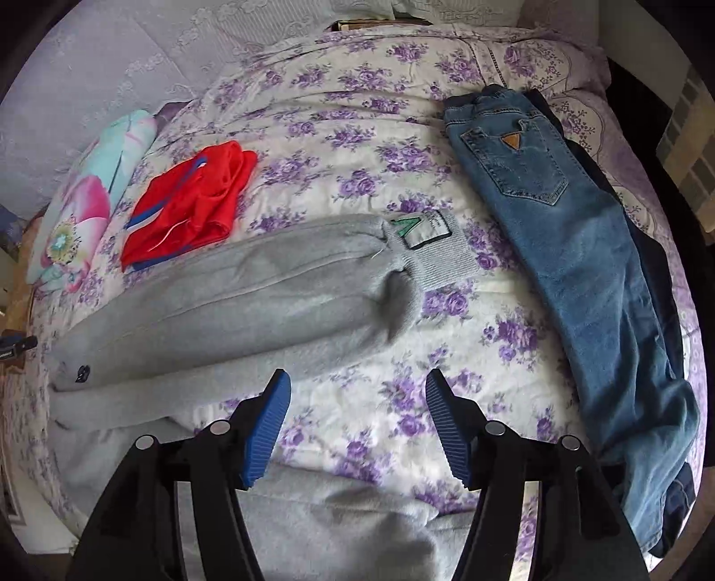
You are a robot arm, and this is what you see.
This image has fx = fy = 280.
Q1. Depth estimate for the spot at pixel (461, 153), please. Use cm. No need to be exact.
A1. around 27 centimetres

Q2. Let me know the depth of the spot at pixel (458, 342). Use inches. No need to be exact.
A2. around 9 inches

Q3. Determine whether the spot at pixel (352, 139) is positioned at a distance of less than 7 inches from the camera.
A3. no

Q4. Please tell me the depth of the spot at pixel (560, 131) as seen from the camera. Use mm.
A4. around 254 millimetres

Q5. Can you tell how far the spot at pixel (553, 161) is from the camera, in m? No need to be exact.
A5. around 0.23 metres

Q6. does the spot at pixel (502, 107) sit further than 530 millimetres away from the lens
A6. no

